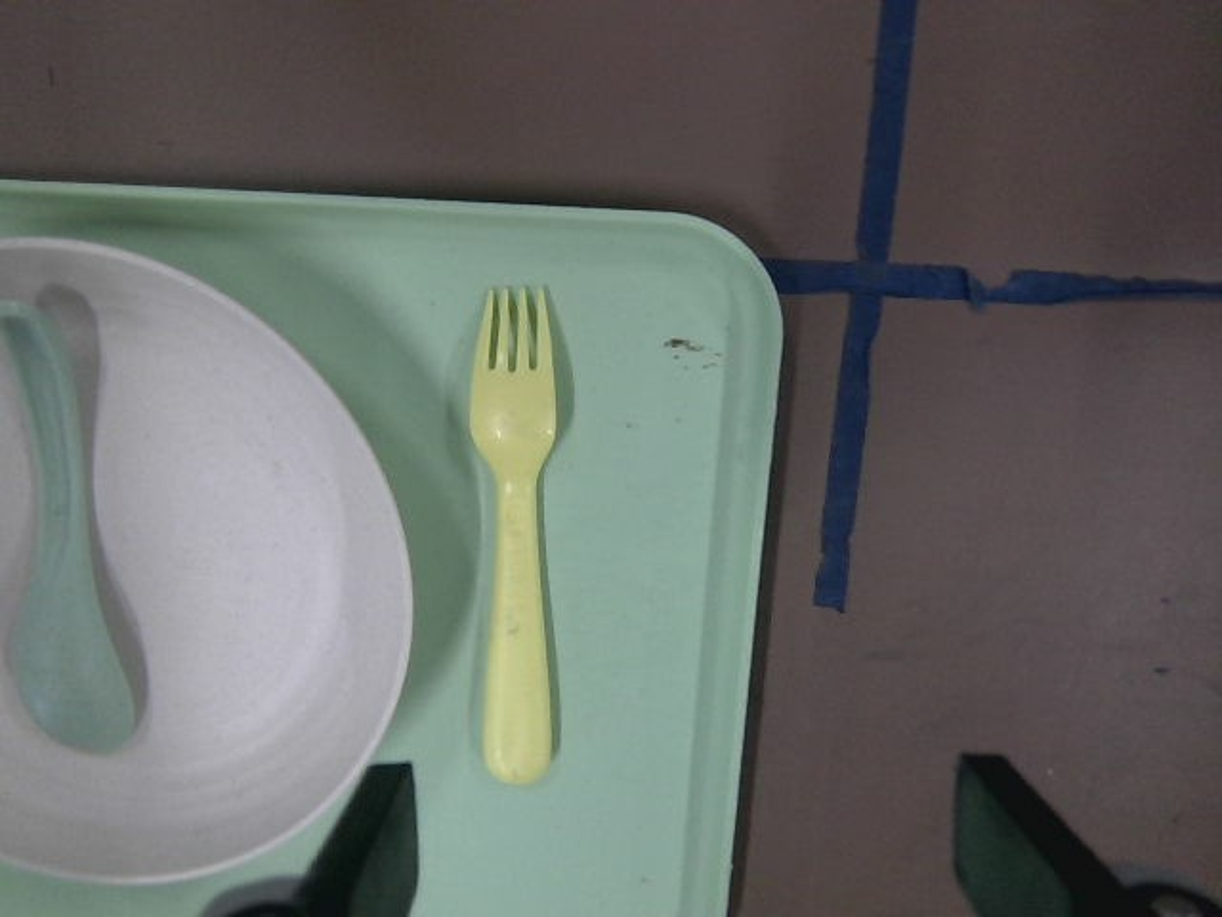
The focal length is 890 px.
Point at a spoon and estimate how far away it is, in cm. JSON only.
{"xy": [73, 686], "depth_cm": 28.5}
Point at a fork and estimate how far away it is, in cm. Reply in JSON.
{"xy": [510, 377], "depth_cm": 25.8}
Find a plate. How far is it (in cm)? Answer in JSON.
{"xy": [252, 543], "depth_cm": 27.5}
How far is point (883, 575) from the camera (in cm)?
27.6
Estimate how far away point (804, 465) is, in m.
0.270
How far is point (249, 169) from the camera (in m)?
0.255
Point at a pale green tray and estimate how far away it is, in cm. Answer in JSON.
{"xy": [371, 281], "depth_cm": 26.1}
